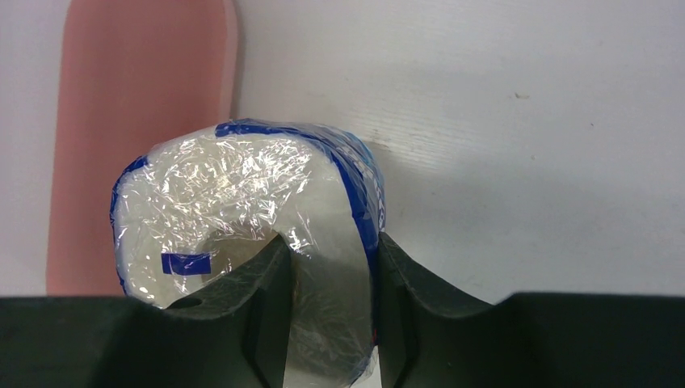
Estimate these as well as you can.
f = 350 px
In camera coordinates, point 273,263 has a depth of 10 cm.
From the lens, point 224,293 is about 8 cm away.
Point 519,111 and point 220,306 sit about 24 cm from each other.
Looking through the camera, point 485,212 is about 25 cm away.
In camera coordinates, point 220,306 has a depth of 7 cm.
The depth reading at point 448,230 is 26 cm.
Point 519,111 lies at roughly 24 cm from the camera.
